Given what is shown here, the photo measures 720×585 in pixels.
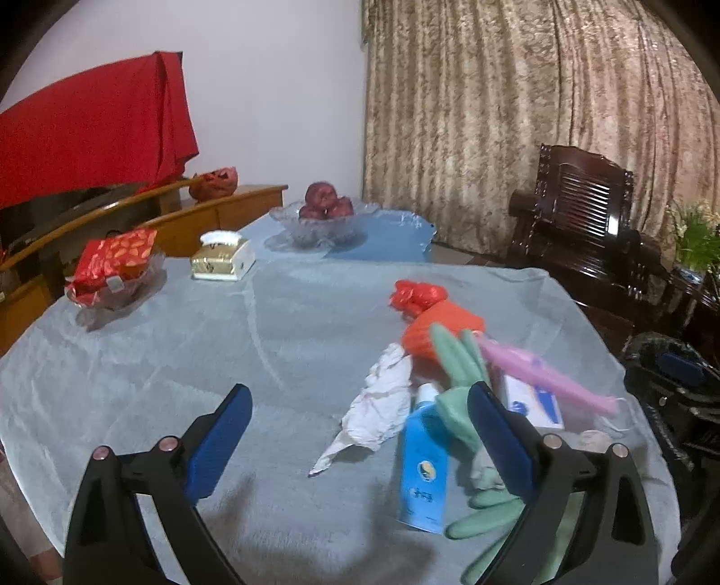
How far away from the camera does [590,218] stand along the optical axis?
47.37 inches

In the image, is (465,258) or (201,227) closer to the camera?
(201,227)

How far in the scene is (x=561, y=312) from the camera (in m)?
0.347

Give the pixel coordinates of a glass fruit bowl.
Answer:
(322,225)

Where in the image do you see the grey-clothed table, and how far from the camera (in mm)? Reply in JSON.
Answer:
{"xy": [180, 360], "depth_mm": 293}

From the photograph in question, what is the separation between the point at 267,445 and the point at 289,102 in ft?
6.834

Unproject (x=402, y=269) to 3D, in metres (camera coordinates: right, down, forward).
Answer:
(0.073, -0.064, 0.474)

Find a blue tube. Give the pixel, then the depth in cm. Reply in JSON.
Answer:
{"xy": [423, 468], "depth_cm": 17.8}

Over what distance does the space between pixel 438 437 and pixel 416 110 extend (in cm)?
238.7

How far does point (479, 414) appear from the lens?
0.317 ft

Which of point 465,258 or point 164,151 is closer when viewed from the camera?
point 164,151

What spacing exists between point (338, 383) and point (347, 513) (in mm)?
138

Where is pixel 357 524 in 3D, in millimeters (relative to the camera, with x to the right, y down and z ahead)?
(-2, 157, 153)

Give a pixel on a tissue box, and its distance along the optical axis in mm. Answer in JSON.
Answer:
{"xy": [221, 263], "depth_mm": 471}

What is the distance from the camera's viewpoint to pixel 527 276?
445 millimetres

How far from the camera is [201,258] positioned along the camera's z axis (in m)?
0.475

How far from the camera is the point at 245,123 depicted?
4.446ft

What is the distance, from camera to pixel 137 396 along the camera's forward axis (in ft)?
0.761

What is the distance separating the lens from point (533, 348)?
1.016ft

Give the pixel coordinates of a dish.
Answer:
[112, 297]

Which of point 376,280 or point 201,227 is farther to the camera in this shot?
point 201,227

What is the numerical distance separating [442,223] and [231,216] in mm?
1640
